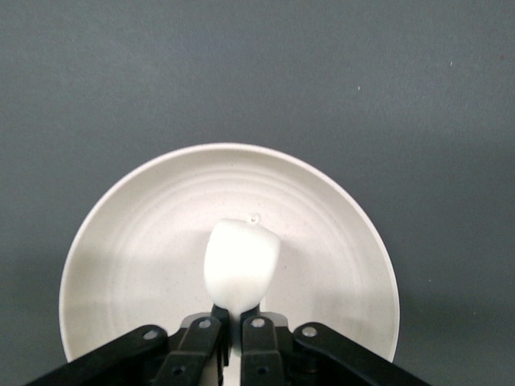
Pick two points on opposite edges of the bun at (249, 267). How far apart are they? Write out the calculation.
Physical span: about 3.3 cm
Edges: (205, 255), (273, 274)
Span in the image = sqrt((273 - 205)^2 + (274 - 255)^2) = 71 px
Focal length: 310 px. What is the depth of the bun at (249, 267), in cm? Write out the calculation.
Distance = focal length * physical span / span in the image = 310 * 3.3 / 71 = 14.4 cm
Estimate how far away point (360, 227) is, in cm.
17.6
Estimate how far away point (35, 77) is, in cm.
20.5
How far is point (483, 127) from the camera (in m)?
0.195
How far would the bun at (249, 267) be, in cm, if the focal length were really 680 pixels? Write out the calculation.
Distance = focal length * physical span / span in the image = 680 * 3.3 / 71 = 31.6 cm
